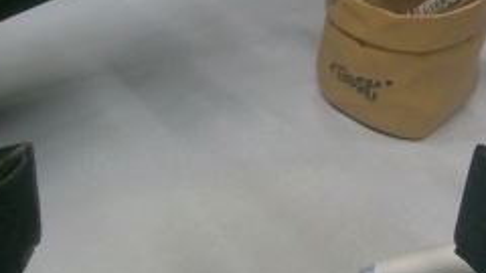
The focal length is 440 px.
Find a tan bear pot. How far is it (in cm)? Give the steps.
Location: (397, 61)
Endpoints: (327, 16), (479, 57)
Span in the image = sqrt((479 - 327)^2 + (57 - 16)^2) = 157 px
Real span: about 7.5 cm
Depth = focal length * real span / span in the image = 440 * 7.5 / 157 = 21.0 cm
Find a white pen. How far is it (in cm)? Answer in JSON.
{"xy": [422, 267], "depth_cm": 17.6}
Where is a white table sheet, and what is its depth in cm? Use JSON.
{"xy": [227, 195], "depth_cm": 23.7}
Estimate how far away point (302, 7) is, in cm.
36.4
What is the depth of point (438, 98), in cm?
21.7
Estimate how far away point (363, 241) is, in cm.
20.1
